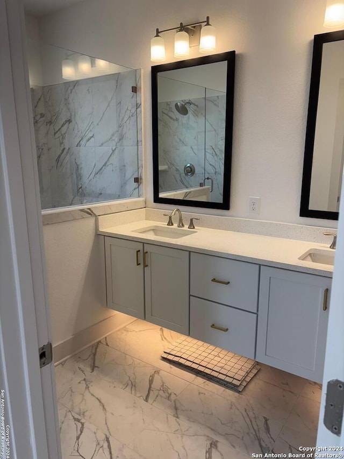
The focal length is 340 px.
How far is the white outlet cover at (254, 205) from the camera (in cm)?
232.8
